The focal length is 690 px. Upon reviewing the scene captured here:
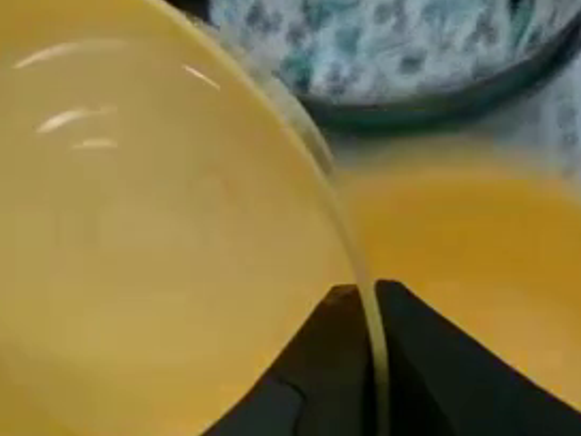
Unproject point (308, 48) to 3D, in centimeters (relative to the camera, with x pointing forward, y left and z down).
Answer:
(24.7, -0.7, -6.1)

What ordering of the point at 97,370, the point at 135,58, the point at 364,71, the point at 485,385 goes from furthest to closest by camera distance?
1. the point at 364,71
2. the point at 97,370
3. the point at 135,58
4. the point at 485,385

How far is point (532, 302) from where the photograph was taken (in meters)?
0.184

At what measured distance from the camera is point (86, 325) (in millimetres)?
144

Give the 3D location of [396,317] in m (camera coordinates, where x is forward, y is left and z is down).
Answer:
(0.091, -0.014, 0.013)

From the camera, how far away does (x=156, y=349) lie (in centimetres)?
14.2

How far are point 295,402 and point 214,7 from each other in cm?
17.1

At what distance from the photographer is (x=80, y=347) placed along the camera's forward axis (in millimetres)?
146

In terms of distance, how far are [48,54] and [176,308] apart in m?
0.054

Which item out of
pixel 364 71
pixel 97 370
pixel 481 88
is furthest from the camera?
pixel 364 71

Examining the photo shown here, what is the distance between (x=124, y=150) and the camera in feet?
0.431

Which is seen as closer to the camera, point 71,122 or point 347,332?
point 347,332

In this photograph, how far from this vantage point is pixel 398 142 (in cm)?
19.4

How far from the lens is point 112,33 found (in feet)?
0.399

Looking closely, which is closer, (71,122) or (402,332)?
(402,332)

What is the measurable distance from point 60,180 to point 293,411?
0.088m

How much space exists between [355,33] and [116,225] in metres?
0.149

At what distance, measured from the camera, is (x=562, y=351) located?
178 millimetres

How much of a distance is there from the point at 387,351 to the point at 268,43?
0.542ft

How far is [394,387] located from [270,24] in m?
0.177

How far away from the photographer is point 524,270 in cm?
18.4

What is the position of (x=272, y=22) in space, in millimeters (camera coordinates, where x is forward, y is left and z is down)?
(238, 6, -68)

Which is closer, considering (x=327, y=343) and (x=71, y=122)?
(x=327, y=343)
